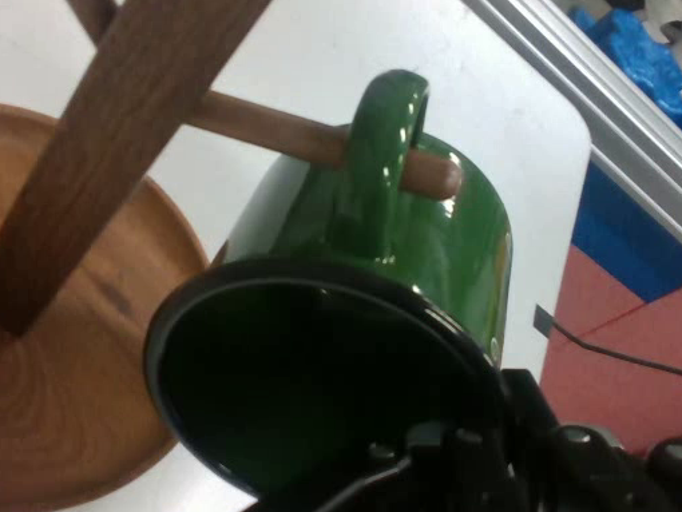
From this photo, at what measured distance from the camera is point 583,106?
31.66 inches

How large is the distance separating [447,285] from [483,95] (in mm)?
411

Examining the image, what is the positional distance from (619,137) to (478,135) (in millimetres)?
350

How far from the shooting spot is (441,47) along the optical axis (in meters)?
0.545

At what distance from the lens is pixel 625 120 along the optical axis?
31.61 inches

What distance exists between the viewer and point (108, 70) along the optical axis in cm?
18.0

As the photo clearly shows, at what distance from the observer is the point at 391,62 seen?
0.504 meters

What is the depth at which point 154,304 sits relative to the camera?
1.049 ft

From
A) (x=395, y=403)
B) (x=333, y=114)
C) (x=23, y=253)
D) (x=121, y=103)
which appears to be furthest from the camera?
(x=333, y=114)

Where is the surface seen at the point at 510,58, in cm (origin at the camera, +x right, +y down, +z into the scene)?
(12.3, -14.4, 58.9)

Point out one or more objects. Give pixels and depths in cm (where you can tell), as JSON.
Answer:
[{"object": "green mug", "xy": [368, 269]}, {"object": "wooden mug tree", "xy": [129, 92], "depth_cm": 18.3}]

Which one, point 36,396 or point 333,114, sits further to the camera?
point 333,114

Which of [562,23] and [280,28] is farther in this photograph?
[562,23]

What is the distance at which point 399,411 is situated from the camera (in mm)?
206

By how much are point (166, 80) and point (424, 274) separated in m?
0.071

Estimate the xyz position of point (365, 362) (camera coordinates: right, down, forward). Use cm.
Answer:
(0.6, 2.8, 21.1)

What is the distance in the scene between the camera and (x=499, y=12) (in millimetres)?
766

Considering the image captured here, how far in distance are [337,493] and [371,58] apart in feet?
1.314
